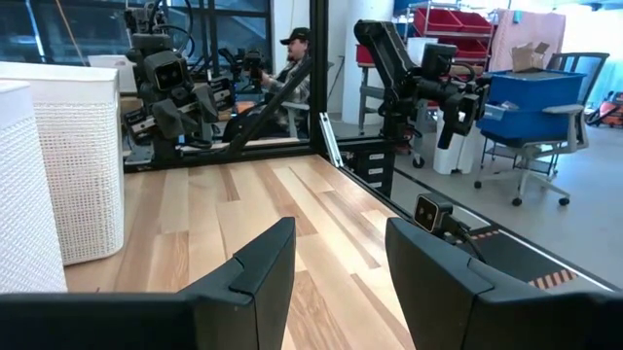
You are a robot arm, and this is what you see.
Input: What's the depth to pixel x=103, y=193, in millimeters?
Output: 359 mm
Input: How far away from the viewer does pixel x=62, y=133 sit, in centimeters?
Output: 31.8 cm
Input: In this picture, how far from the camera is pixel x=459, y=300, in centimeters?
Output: 6.2 cm
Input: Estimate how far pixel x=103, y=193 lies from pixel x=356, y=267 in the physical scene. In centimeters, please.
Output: 30.2 cm
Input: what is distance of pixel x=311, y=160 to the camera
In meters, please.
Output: 0.679 m
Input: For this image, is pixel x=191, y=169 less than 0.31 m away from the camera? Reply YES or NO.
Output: NO
